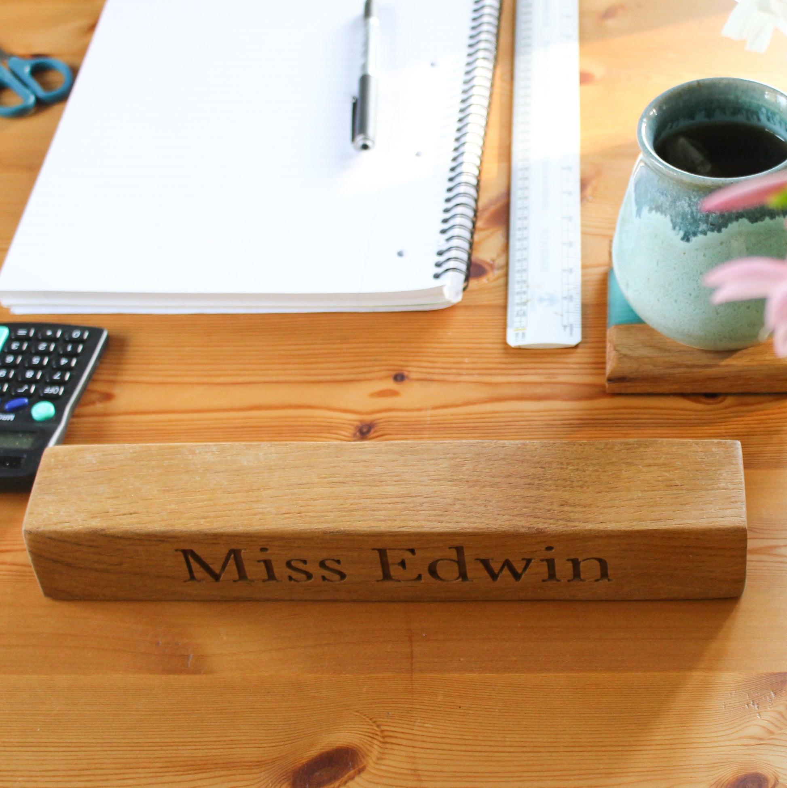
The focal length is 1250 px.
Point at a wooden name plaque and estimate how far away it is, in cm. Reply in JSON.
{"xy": [388, 517], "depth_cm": 48.1}
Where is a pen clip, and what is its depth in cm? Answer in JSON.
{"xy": [354, 119], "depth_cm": 61.5}
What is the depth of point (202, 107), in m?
0.64
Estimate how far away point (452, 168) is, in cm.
59.3
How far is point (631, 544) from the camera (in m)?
0.48
